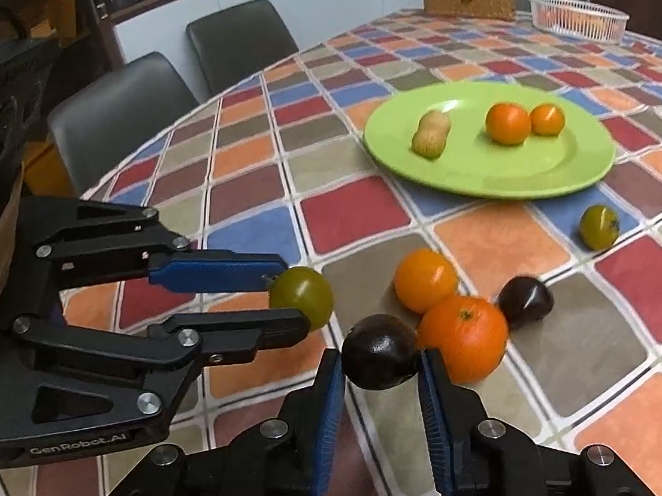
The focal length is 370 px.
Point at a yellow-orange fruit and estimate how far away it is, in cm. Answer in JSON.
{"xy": [425, 280], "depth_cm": 17.2}
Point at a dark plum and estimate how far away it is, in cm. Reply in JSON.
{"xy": [380, 351], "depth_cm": 10.9}
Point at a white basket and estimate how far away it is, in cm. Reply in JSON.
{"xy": [578, 18], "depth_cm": 62.2}
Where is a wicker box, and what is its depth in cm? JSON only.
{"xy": [469, 1], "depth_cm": 78.5}
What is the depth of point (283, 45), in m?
1.076
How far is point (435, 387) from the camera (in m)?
0.094
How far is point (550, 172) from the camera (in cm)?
24.9
